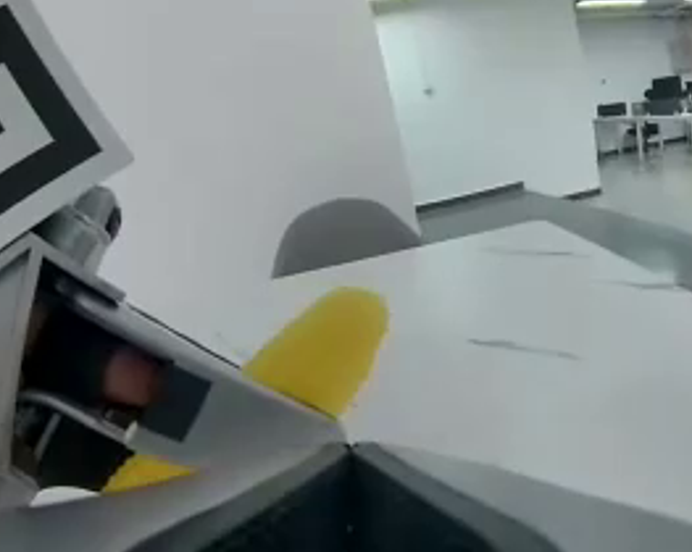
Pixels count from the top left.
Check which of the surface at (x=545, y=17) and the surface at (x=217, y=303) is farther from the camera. the surface at (x=545, y=17)
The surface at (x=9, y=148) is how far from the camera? 7.5 centimetres
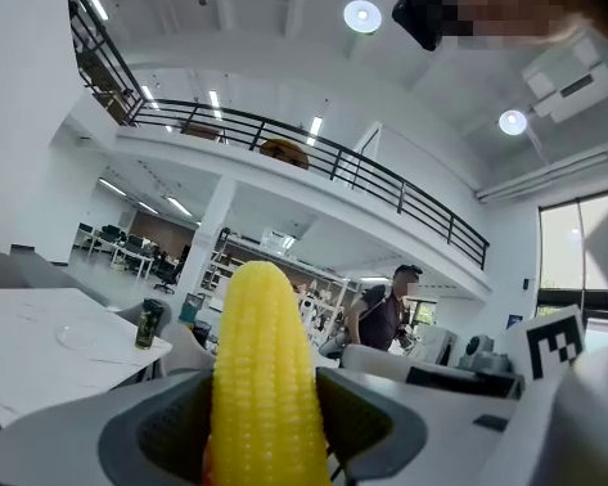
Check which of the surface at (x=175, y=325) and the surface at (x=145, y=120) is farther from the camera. the surface at (x=145, y=120)
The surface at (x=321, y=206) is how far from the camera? 275.9 centimetres
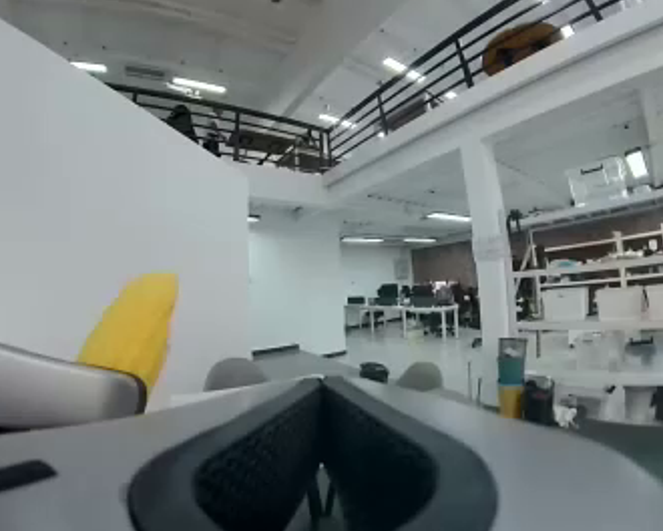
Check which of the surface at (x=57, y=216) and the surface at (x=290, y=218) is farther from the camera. the surface at (x=290, y=218)
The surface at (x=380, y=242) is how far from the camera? 707.9 centimetres
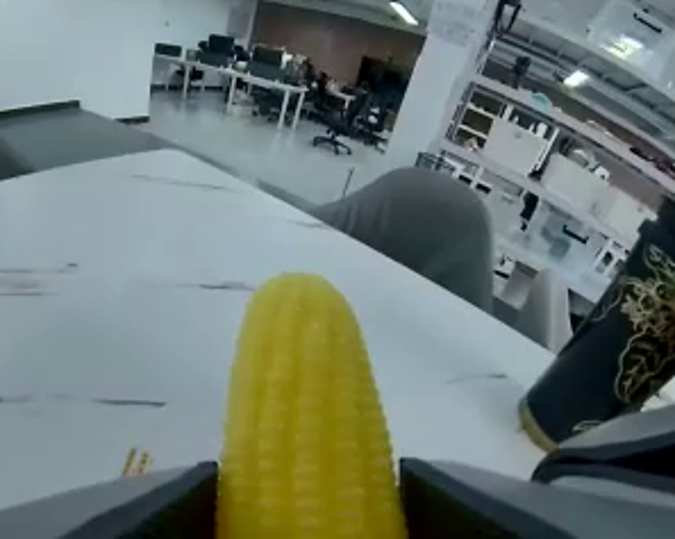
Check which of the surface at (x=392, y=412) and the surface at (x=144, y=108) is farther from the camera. the surface at (x=144, y=108)
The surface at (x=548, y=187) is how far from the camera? 186.5 centimetres
